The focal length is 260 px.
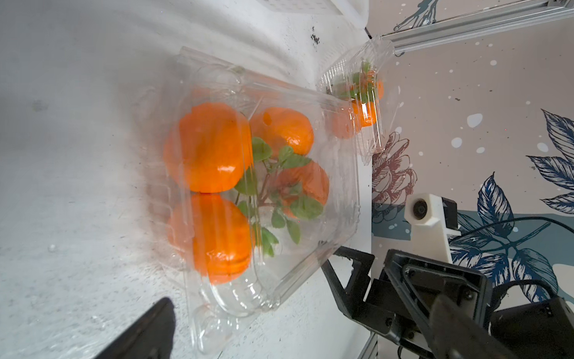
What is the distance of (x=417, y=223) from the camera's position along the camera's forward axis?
0.894 feet

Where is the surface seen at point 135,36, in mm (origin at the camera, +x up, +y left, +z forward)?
(90, 101, 174)

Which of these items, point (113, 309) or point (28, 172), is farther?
point (113, 309)

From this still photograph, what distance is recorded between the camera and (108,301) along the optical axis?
17.1cm

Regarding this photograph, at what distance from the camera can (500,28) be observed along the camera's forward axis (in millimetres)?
564

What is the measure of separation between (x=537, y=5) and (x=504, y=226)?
0.459 meters

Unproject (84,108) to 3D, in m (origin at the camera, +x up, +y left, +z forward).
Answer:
(0.039, 0.116, 0.154)

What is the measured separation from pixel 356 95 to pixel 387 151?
0.311m

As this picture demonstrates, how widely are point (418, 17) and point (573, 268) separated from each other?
600mm

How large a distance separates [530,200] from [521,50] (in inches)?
12.50

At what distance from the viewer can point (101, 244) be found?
16.7 centimetres

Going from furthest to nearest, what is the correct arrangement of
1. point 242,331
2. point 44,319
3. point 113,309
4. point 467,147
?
point 467,147
point 242,331
point 113,309
point 44,319

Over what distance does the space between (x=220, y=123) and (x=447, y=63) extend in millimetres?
691

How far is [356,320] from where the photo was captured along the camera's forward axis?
10.86 inches

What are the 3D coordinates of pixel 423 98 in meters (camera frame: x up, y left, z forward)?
(0.202, -0.362, 0.654)

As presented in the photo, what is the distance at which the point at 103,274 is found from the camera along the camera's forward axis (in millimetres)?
168

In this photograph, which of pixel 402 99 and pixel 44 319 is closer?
pixel 44 319

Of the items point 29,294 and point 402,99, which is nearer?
point 29,294

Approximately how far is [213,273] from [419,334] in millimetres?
187

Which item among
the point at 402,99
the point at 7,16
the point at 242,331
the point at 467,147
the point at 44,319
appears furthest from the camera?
the point at 402,99

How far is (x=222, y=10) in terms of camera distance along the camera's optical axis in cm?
23.5

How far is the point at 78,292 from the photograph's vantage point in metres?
0.158

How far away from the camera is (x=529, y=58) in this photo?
0.532 meters
